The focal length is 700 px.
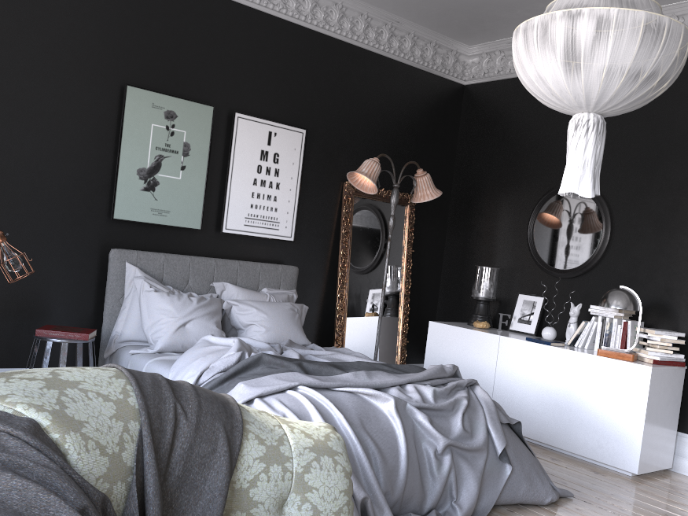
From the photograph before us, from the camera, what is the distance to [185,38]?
5.87 meters

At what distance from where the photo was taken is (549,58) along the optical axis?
120 inches

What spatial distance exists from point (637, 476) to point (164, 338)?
380cm

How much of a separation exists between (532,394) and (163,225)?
11.5ft

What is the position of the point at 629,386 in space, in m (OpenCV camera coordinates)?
(2.23, 1.01, 5.40)

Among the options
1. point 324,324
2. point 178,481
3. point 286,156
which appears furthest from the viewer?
point 324,324

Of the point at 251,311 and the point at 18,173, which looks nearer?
the point at 18,173

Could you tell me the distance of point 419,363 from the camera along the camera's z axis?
25.8 feet

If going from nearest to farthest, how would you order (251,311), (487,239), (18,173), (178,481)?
(178,481) → (18,173) → (251,311) → (487,239)

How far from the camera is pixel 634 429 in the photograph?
533cm

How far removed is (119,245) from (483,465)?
10.9 feet

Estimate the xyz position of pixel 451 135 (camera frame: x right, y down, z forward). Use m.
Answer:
(1.21, -1.38, 7.90)

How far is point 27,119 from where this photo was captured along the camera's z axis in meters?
5.17

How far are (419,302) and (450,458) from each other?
3844mm

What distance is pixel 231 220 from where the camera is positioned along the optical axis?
6205 millimetres

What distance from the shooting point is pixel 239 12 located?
243 inches

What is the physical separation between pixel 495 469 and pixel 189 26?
4.24 metres

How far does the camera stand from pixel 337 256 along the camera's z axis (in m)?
7.03

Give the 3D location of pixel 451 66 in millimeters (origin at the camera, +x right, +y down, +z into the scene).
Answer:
(1183, -2100, 7727)

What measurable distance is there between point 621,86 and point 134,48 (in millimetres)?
3969

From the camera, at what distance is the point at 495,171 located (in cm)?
750

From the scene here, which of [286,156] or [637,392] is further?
[286,156]

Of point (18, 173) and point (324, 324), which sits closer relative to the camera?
point (18, 173)
